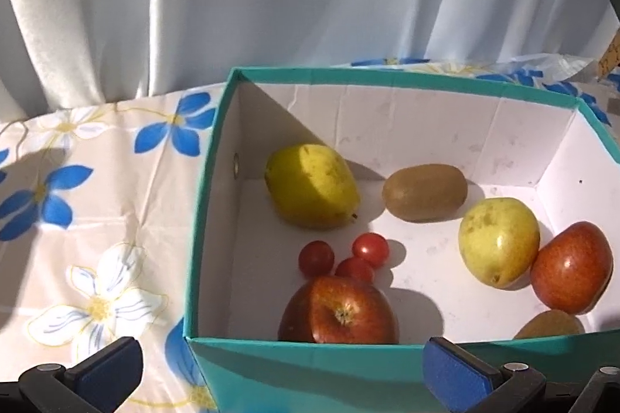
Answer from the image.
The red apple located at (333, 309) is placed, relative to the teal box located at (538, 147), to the left in this shot.
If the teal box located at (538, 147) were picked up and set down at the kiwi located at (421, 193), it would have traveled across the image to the left.
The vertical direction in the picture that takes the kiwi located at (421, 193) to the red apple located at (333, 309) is down.
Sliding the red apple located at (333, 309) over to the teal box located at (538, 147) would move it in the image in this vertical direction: up.
